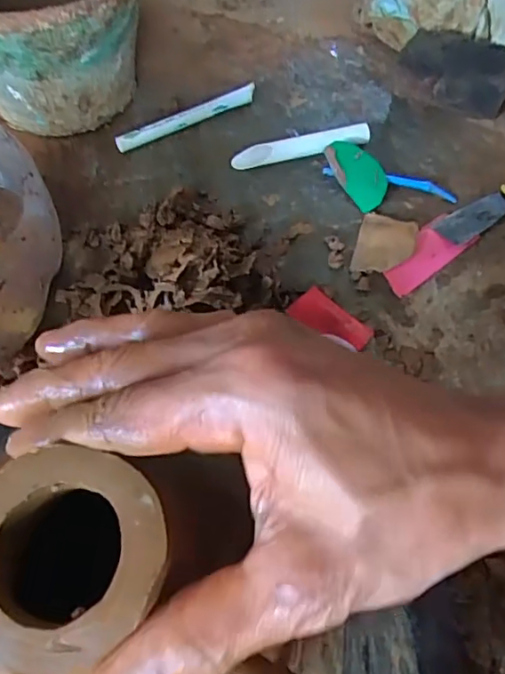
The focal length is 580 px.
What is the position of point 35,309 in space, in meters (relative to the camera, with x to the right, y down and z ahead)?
(-0.177, -0.022, 0.463)

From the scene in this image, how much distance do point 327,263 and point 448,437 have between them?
15.87 inches

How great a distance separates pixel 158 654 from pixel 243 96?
62.8cm

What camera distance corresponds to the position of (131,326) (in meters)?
0.22

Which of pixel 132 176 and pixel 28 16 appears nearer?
pixel 28 16

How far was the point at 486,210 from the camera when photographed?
584mm

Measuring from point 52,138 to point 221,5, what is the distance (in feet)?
1.08

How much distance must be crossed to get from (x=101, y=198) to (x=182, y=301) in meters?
0.20

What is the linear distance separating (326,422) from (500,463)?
5.9 centimetres

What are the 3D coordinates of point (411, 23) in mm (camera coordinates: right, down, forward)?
(194, -384, 717)

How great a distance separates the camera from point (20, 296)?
43.7cm

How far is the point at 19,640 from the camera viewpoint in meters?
0.15

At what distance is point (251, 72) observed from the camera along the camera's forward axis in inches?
27.86

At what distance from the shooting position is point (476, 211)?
58.5cm

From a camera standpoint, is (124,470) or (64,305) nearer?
(124,470)

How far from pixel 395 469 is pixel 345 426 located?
18mm

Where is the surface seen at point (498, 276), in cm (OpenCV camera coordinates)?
(23.1, -5.6, 55.5)

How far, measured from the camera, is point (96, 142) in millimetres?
646

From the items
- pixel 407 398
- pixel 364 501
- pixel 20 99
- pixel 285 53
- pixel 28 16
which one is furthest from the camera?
pixel 285 53

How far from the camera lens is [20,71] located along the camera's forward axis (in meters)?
0.56

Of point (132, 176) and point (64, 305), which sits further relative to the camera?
point (132, 176)

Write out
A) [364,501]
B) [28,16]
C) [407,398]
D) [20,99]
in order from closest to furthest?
[364,501], [407,398], [28,16], [20,99]

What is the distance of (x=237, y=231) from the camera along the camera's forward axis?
1.872ft
